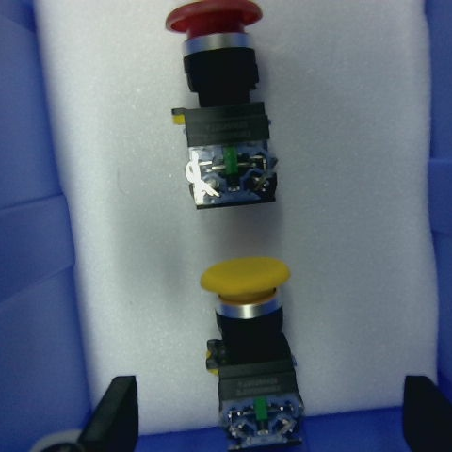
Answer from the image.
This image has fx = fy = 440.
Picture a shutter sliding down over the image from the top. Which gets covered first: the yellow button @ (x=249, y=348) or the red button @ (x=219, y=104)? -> The red button.
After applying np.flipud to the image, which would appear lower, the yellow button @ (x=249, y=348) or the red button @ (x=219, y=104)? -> The red button.
